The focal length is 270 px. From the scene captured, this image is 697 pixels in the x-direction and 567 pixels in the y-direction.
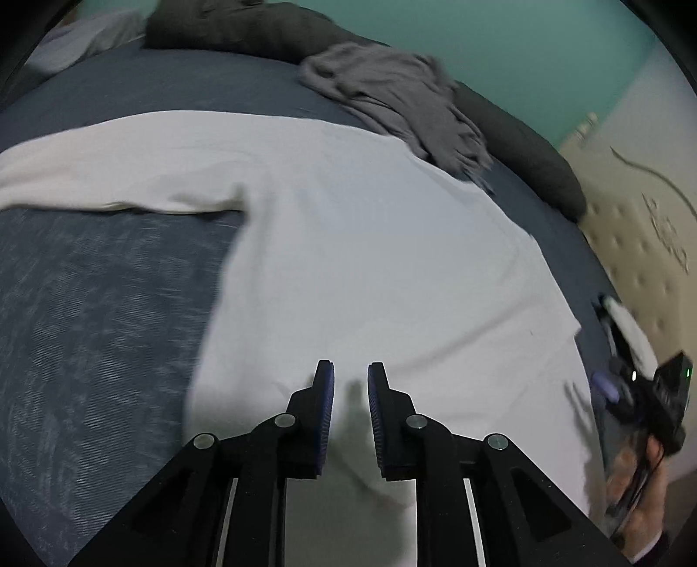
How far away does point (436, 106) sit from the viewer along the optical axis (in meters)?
0.41

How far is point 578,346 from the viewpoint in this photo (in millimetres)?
342

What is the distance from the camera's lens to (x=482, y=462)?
0.06m

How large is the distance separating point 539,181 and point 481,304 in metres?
0.87

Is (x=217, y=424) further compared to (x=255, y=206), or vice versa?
(x=255, y=206)

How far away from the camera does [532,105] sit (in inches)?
30.50

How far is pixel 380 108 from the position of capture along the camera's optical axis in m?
0.38

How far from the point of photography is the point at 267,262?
15.7 cm

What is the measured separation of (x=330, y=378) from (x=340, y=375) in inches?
1.47

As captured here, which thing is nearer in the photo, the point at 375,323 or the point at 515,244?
the point at 375,323

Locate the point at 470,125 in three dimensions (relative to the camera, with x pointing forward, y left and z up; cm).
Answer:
(58.6, -33.9, 48.6)

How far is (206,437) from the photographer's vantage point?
6.5 cm

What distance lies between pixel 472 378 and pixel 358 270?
121 millimetres

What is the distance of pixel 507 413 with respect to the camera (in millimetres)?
187

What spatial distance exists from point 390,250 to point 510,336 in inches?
6.06

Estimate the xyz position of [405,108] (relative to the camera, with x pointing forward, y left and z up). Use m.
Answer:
(0.389, -0.100, 0.341)

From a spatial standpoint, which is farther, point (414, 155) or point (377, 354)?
point (414, 155)
